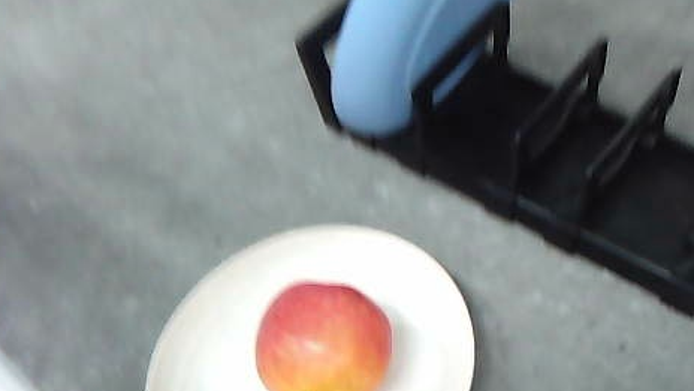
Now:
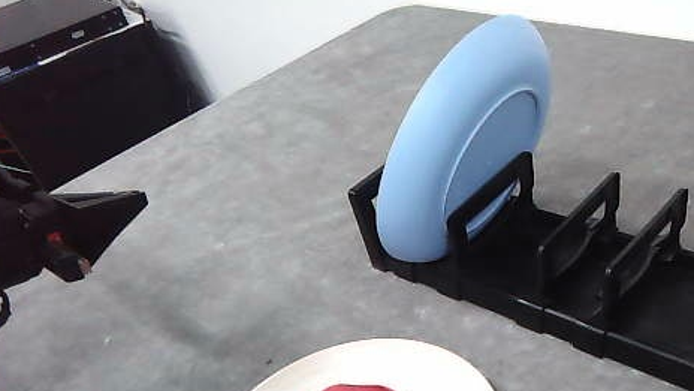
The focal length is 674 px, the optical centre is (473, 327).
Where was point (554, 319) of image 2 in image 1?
[526, 212]
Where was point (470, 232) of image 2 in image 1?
[436, 100]
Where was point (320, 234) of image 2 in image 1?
[264, 79]
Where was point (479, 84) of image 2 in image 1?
out of view
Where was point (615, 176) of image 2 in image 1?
[603, 44]
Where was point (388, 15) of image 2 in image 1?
out of view
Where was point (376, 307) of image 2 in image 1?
[332, 181]
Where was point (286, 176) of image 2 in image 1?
out of view
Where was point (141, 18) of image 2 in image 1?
out of view
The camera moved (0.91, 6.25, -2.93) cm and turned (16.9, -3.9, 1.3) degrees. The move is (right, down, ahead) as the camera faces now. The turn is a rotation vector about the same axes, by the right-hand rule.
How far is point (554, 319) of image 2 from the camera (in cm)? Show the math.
Match in image 1: (526, 212)
Lens distortion: small
With the camera's turn undone = (526, 212) rotated by (-16.9, 3.9, -1.3) degrees = (572, 411)
Parallax in y = 411 − 319 = 92 px
Pixels from centre = 411 − 327 = 84 px
Depth = (focal length × move down − pixels from centre × move ahead) / parallax = (674 × 6.25 − 84 × (-2.93)) / 92 = (4212.5 − (-246.12)) / 92 = 4458.62 / 92 = 48.5 cm
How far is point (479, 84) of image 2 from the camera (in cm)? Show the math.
Match in image 1: out of view, so can't triangulate
Depth by eye ≈ 44.1 cm
